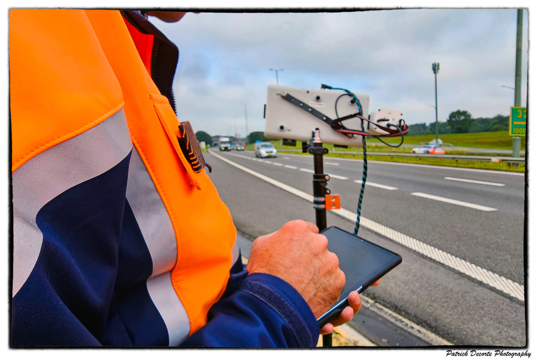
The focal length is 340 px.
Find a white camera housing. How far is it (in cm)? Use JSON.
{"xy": [305, 121], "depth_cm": 102.4}
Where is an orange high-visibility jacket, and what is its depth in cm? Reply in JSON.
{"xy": [116, 200], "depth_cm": 41.9}
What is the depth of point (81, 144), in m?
0.390
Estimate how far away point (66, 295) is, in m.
0.385
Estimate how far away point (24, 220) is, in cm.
36.9
